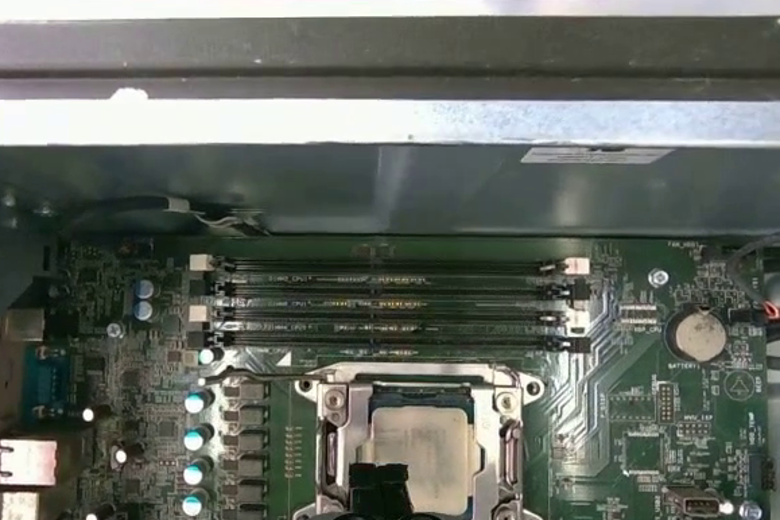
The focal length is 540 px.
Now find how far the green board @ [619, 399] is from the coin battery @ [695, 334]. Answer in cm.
Approximately 4.0 cm.
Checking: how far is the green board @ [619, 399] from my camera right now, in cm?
Approximately 21.9 cm.
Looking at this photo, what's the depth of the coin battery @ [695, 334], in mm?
Approximately 213 mm.
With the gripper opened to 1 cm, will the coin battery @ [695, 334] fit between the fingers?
No.
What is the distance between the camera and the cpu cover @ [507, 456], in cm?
Approximately 21.3 cm.
